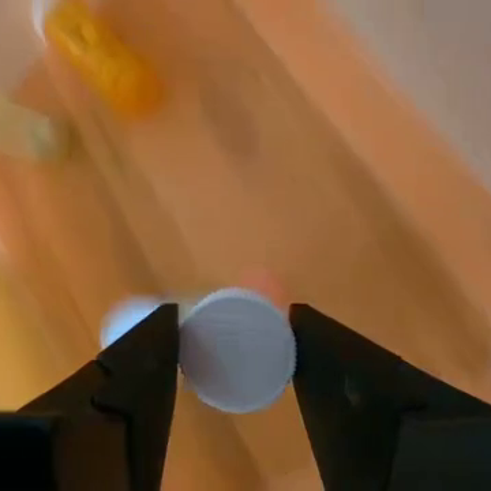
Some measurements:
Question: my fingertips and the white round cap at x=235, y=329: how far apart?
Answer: 1.8 centimeters

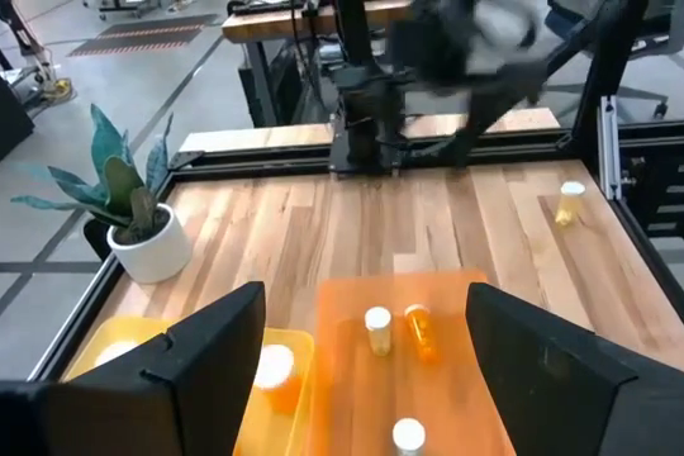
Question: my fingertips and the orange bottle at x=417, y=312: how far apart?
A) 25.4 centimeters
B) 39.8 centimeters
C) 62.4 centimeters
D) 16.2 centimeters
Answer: B

